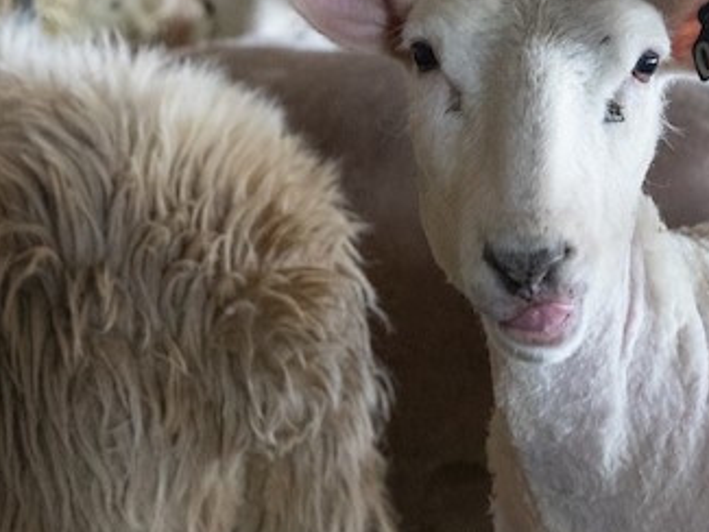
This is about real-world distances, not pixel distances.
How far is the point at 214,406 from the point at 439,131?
1.87 ft

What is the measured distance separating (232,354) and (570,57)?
67 centimetres

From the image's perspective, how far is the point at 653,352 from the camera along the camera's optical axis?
8.00ft

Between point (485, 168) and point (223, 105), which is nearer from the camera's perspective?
point (485, 168)

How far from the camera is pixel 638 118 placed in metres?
2.37

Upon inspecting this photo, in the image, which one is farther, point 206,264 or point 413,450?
point 413,450

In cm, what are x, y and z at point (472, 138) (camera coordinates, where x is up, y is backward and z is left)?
(15, -229, -14)

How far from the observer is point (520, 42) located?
2.31 metres

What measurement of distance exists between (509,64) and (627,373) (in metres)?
0.42

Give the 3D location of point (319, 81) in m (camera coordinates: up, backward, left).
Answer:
(0.37, -3.90, 0.07)

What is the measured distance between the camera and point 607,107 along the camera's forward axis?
91.7 inches

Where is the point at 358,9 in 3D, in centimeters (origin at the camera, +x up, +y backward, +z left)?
(34, -258, -1)

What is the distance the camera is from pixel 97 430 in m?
2.66

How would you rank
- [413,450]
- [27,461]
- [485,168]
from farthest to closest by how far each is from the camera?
[413,450] → [27,461] → [485,168]

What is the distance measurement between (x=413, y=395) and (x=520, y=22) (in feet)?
4.32

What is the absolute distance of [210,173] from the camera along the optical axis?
9.25 feet

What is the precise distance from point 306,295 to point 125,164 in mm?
335

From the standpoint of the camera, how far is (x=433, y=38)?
2.35m

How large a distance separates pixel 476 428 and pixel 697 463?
1.12 meters

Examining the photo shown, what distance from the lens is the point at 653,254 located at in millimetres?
2491

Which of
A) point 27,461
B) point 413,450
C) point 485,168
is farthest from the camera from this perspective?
point 413,450

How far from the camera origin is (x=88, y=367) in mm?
2673

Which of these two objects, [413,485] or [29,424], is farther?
[413,485]
